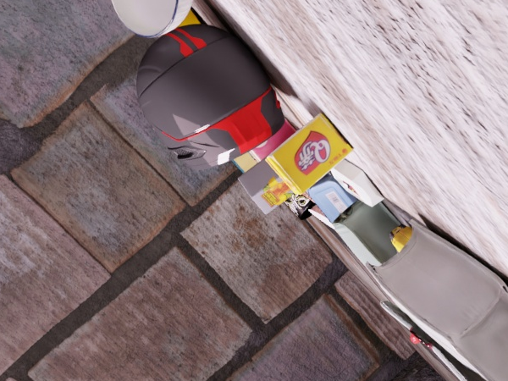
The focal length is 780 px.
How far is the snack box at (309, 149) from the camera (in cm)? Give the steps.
Edges: (279, 177), (336, 128)
Actual size ≈ 9.2 cm
Size in the image = √((336 − 279)² + (177 − 128)²) = 75 px
Depth = focal length × actual size ÷ size in the image = 780 × 9.2 ÷ 75 = 95.7 cm
